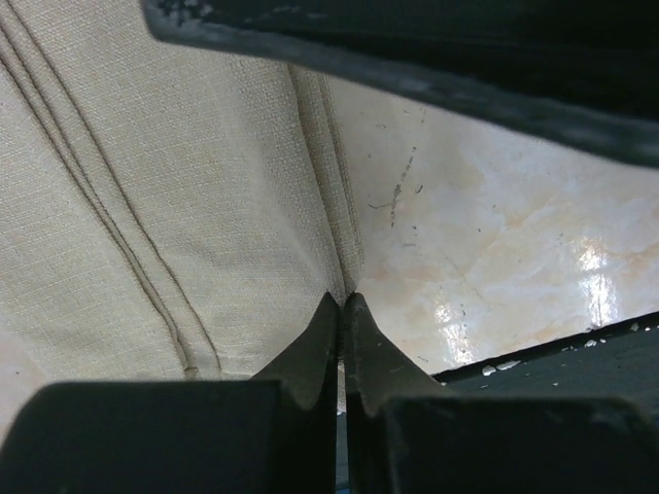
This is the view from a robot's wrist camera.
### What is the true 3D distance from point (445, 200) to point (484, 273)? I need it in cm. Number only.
3.8

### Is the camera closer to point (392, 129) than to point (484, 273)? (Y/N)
Y

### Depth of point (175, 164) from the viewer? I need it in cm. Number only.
16.2

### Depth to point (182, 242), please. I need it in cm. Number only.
17.7

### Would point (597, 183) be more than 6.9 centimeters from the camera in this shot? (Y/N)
Y

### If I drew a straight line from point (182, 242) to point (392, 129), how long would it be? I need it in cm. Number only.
9.2

